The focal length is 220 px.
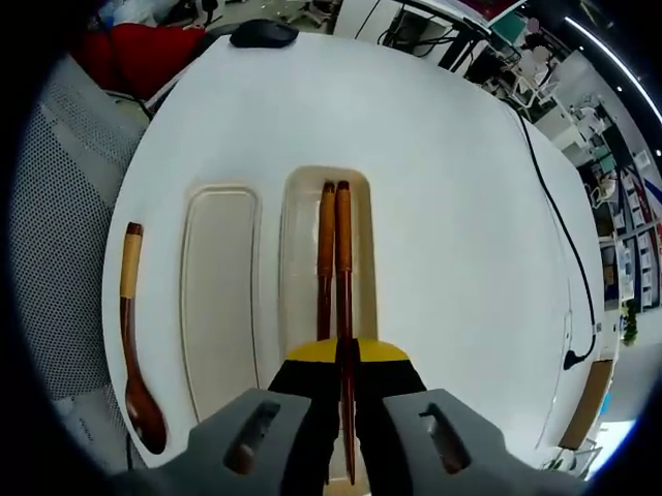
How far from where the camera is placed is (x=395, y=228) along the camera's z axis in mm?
157

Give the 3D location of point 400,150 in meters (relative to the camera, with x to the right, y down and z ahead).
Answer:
(0.052, -0.082, 0.180)

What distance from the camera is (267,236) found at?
13.5 cm

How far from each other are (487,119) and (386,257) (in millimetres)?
309

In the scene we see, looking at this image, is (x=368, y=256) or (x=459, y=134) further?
(x=459, y=134)

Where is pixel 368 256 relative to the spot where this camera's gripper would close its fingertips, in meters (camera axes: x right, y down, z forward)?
(0.005, -0.046, 0.004)

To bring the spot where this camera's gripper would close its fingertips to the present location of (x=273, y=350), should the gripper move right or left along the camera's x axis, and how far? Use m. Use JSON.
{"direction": "left", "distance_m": 0.053}

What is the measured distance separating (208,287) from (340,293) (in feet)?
0.275

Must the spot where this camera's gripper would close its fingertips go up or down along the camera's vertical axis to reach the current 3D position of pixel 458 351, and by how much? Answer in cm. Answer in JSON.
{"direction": "down", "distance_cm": 3.4}

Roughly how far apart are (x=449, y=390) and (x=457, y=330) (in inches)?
2.09

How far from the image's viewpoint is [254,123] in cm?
15.6

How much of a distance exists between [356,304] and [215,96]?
0.230 m

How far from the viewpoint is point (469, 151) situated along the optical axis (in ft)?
0.682

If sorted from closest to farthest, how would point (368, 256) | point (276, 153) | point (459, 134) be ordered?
1. point (368, 256)
2. point (276, 153)
3. point (459, 134)

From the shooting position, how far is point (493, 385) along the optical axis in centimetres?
14.2

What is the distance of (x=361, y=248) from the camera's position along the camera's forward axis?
13.7cm

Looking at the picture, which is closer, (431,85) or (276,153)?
(276,153)

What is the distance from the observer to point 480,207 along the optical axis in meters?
0.187

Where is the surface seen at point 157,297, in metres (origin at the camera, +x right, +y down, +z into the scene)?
(-0.126, 0.038, 0.106)

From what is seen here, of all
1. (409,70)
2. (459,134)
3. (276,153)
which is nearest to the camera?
(276,153)

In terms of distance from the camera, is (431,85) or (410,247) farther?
(431,85)

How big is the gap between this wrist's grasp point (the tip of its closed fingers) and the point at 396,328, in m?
0.028

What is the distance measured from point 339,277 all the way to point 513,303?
0.621 feet

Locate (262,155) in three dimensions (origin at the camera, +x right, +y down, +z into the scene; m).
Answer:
(-0.061, -0.066, 0.149)

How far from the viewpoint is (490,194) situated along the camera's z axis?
197 mm

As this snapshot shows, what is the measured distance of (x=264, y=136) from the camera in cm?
15.4

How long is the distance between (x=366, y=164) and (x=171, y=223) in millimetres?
156
